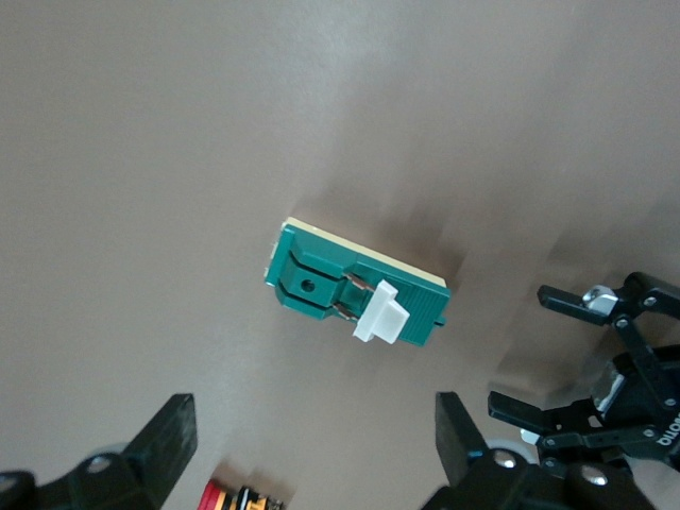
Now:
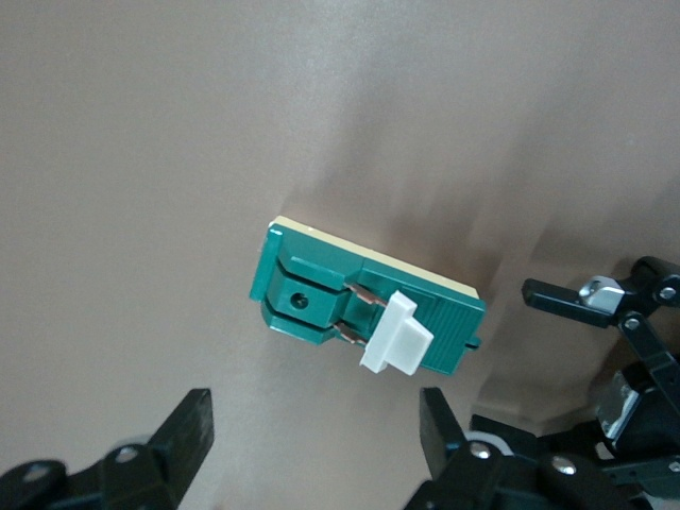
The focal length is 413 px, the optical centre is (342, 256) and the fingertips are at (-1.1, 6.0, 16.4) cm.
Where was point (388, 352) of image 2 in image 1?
[375, 327]
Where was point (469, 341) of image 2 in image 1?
[437, 320]
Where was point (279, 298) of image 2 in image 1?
[292, 283]
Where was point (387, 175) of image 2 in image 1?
[377, 188]
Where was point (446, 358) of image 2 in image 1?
[419, 333]
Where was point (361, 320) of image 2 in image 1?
[354, 301]
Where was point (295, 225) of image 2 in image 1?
[304, 225]
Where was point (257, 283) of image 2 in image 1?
[272, 270]
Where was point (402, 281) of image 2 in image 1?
[387, 272]
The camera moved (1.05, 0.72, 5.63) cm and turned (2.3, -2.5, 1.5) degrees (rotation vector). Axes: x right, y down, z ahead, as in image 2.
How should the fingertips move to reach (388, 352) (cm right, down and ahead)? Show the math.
Match in image 1: (375, 327)
Lens distortion: small
Corrected for the turn = (375, 327) rotated by (-2.3, 2.5, -1.5) degrees = (396, 343)
Parallax in y = 343 - 352 = -9 px, too small to triangulate
Depth by eye ~ 18.8 cm
Right of the camera = (x - centre x) * depth / focal length = (388 - 342) * 18.8 / 413 = 2.1 cm
Down from the camera = (y - centre y) * depth / focal length = (352 - 256) * 18.8 / 413 = 4.4 cm
From the fingertips = (right, down, depth) - fingertips = (2.1, 4.4, 18.8) - (-1.1, 6.0, 16.4) = (3.2, -1.6, 2.4) cm
Between the fingers? no
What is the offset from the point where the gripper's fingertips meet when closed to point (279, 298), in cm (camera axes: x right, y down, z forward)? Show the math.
Match in image 1: (292, 283)
Lens distortion: small
Corrected for the turn = (292, 283) rotated by (-2.3, 2.5, -1.5) degrees = (311, 301)
Parallax in x = 311 - 279 = 32 px
Pixels from centre = 311 - 342 = -31 px
Depth = (focal length * move right - pixels from centre * move ahead) / parallax = (413 * 1.05 - (-31) * 5.63) / 32 = (433.65 - (-174.53)) / 32 = 608.18 / 32 = 19.0 cm
Right of the camera = (x - centre x) * depth / focal length = (279 - 342) * 19.0 / 413 = -2.9 cm
Down from the camera = (y - centre y) * depth / focal length = (298 - 256) * 19.0 / 413 = 1.9 cm
From the fingertips = (right, down, depth) - fingertips = (-2.9, 1.9, 19.0) - (-1.1, 6.0, 16.4) = (-1.8, -4.1, 2.6) cm
Between the fingers? no
